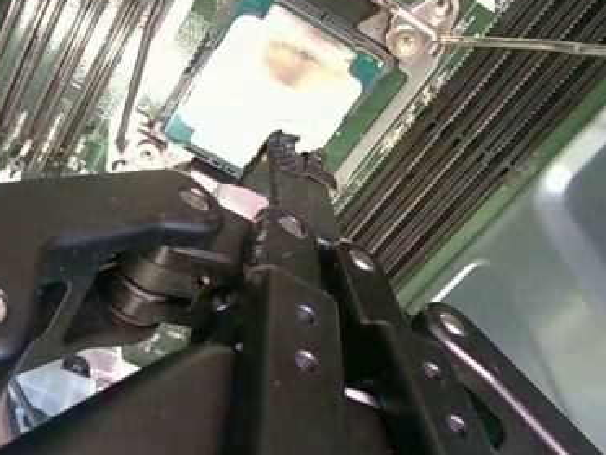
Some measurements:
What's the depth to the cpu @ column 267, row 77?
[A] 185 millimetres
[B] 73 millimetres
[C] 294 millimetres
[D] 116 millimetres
A
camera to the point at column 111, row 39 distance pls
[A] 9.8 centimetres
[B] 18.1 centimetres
B
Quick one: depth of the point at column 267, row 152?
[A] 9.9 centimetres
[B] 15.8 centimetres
B
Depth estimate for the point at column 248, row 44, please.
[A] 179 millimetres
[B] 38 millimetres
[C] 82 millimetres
A
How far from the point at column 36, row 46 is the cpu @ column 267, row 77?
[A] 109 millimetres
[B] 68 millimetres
B
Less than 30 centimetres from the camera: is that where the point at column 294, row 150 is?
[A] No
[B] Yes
B
